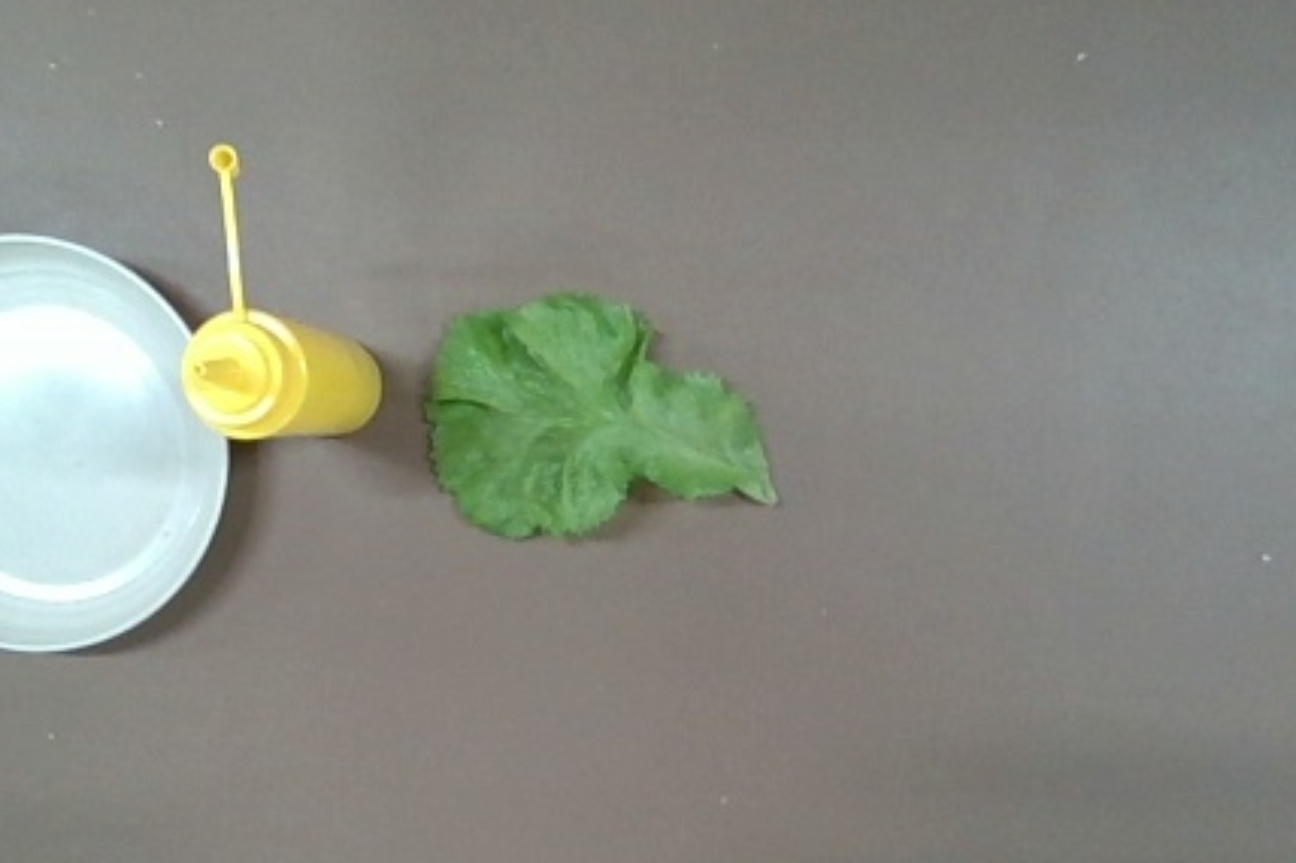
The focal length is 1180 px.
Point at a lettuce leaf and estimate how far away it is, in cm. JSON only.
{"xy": [552, 407], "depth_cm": 55.5}
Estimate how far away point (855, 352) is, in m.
0.556
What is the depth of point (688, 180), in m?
0.552
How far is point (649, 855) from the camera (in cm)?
58.9
